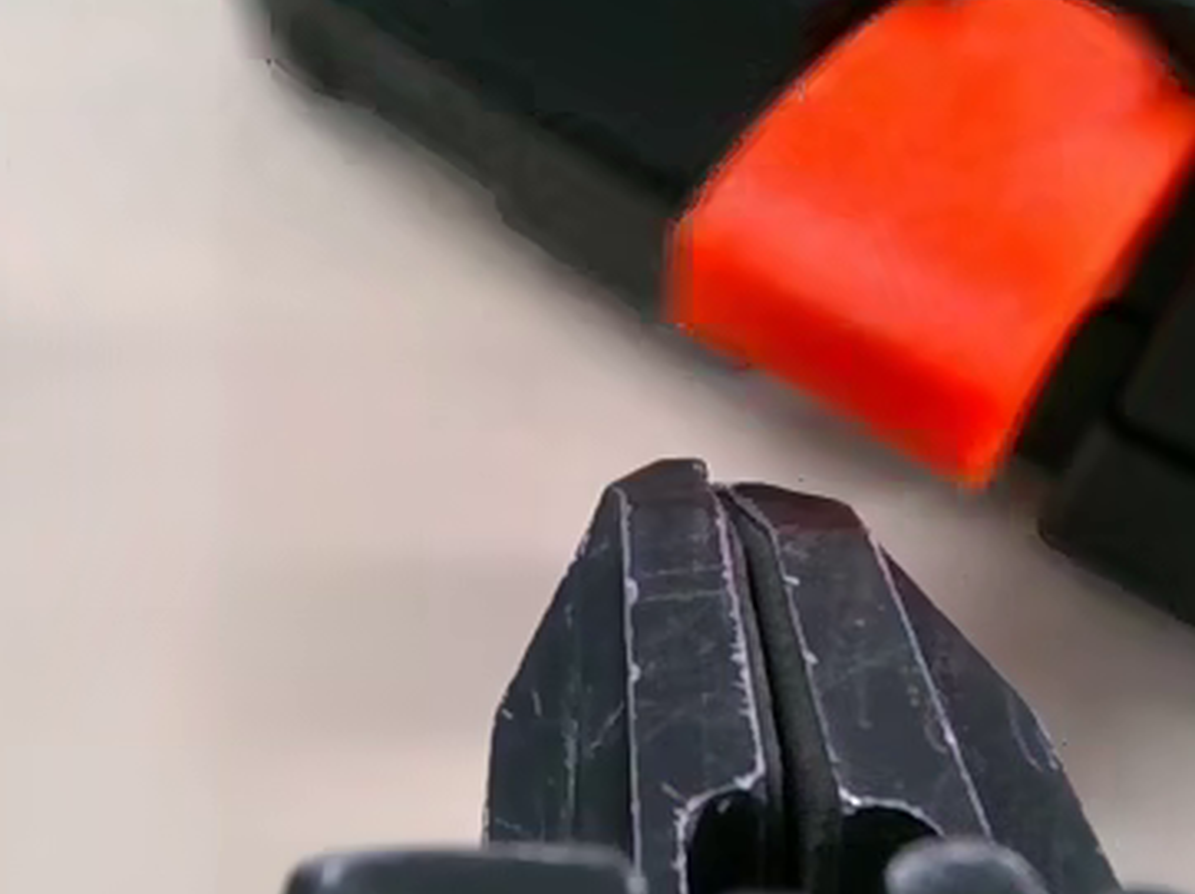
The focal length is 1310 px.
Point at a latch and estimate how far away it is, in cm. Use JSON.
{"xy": [945, 216], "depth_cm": 9.0}
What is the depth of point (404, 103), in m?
0.17
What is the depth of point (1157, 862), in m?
0.12
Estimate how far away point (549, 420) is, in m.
0.15
